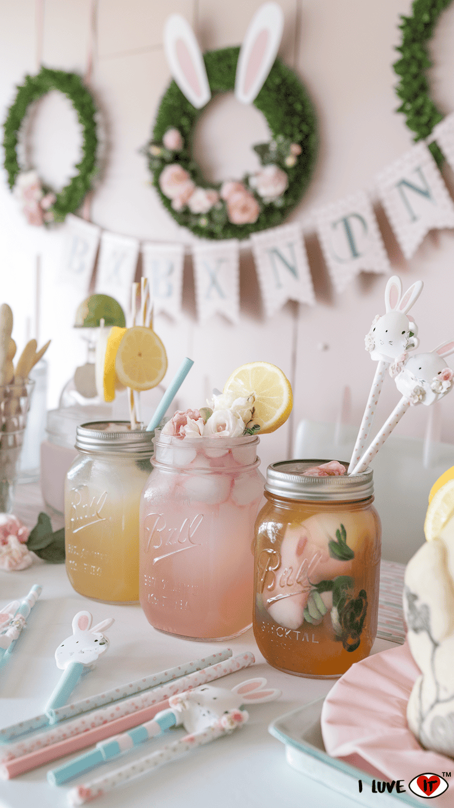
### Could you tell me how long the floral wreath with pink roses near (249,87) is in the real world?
40.3 centimetres

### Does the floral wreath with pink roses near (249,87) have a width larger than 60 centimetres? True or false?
false

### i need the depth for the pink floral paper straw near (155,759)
50.1 centimetres

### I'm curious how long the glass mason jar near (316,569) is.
13.9 centimetres

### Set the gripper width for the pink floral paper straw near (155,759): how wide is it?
0.8 centimetres

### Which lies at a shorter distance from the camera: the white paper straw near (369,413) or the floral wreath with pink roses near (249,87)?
the white paper straw

